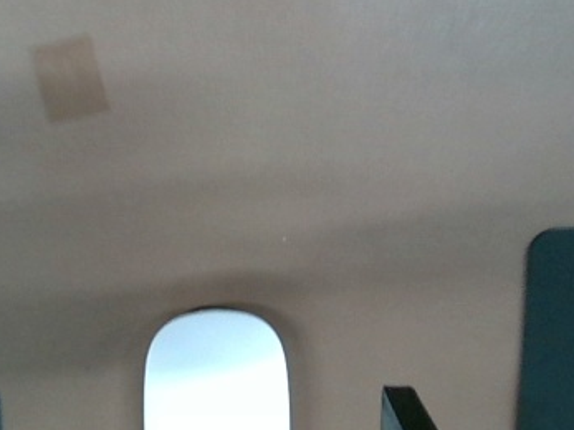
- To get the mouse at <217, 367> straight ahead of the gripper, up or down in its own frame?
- Down.
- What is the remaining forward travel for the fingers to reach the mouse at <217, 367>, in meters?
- Around 0.092 meters.
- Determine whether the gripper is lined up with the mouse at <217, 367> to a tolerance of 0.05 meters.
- Yes.
